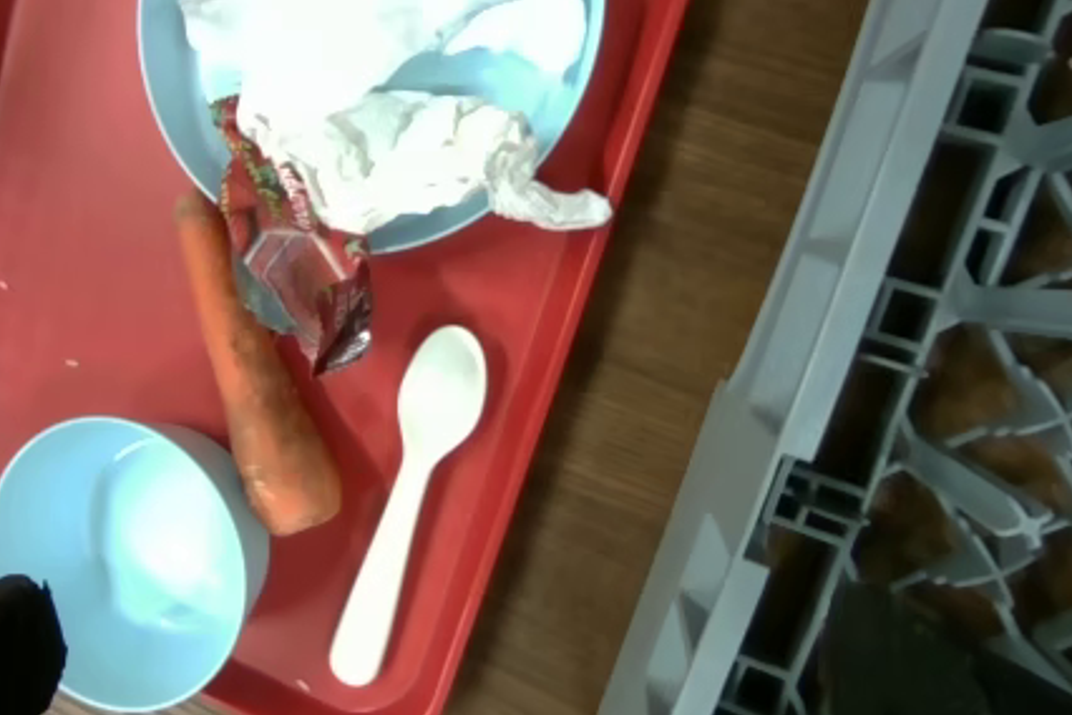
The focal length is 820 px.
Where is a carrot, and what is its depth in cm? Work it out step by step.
Location: (283, 459)
Edges: (178, 234), (312, 525)
Span in pixels = sqrt((312 - 178)**2 + (525 - 234)**2) = 320 px
Actual span ~ 12.9 cm
Distance from the camera = focal length * actual span / span in pixels = 820 * 12.9 / 320 = 33.1 cm
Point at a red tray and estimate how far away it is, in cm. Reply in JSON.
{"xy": [44, 318], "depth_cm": 37.5}
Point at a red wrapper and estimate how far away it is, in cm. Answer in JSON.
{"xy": [305, 260], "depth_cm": 30.5}
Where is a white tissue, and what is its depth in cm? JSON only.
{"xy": [411, 149], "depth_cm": 28.8}
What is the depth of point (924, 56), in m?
0.19
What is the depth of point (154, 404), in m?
0.36
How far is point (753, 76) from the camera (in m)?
0.29
